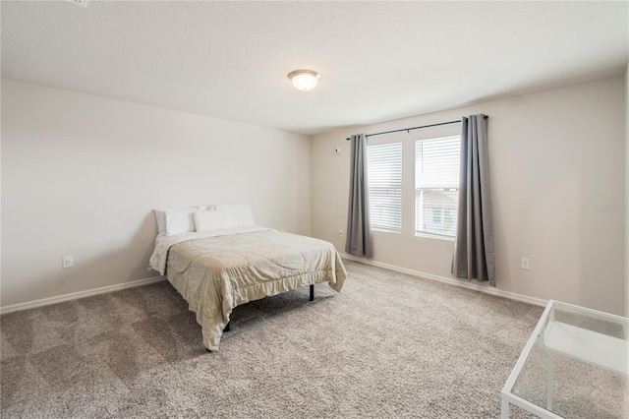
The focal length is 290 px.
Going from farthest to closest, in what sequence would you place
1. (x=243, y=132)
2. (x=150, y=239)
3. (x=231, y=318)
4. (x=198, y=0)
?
(x=243, y=132) → (x=150, y=239) → (x=231, y=318) → (x=198, y=0)

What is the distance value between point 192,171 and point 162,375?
276 centimetres

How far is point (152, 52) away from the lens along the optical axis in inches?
86.0

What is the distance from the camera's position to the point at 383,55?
220cm

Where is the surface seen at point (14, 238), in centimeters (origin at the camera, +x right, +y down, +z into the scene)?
(-291, 28, 277)

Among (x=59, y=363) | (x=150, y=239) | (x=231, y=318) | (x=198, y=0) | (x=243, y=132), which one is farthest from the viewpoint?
(x=243, y=132)

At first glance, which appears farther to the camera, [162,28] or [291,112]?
[291,112]

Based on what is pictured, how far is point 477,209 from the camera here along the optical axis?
3232 mm

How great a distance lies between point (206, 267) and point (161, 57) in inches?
66.8

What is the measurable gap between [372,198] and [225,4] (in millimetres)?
3369

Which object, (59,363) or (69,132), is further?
(69,132)

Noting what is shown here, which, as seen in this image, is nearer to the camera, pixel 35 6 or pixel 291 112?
pixel 35 6

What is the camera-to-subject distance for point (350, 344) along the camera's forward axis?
2199 millimetres

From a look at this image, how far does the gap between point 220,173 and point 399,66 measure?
2.90 m

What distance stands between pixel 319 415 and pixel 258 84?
2710mm

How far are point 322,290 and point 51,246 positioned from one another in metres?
2.92

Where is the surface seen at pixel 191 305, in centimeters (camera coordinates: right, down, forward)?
(-102, 79, 236)

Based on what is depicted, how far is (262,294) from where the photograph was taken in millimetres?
2471

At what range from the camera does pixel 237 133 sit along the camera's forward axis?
441 cm

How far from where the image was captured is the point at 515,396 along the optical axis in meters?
1.09

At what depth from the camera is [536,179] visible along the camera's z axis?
2.97 metres

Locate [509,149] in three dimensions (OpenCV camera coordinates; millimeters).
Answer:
(2141, -663, 3135)

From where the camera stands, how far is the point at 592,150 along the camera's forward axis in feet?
8.73
